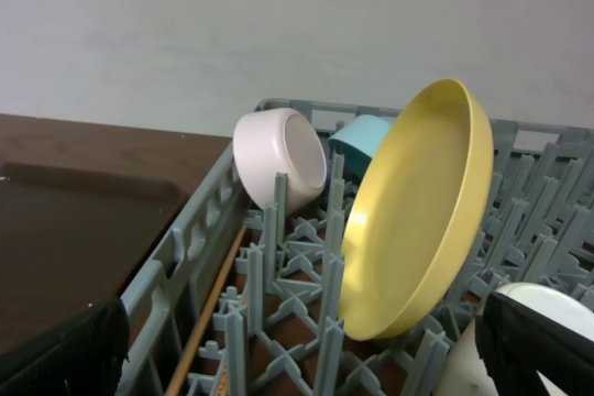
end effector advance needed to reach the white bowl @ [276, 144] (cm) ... 25.8
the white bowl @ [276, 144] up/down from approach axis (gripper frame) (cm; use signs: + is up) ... -2.6
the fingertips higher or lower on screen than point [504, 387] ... higher
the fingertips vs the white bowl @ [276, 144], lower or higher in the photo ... lower
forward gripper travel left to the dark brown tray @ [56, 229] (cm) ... 25.9
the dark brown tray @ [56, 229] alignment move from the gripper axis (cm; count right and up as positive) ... [-26.1, -12.0]
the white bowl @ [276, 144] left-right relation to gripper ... left
